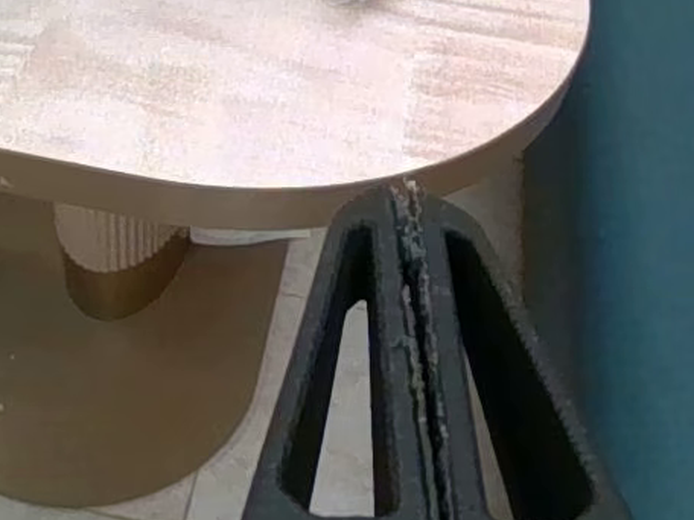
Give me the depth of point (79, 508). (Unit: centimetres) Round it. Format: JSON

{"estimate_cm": 95}

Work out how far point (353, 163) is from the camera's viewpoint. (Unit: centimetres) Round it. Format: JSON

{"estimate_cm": 32}

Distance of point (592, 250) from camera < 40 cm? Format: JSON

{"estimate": false}

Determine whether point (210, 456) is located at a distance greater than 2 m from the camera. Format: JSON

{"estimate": false}

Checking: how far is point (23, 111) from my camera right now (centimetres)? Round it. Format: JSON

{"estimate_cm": 31}

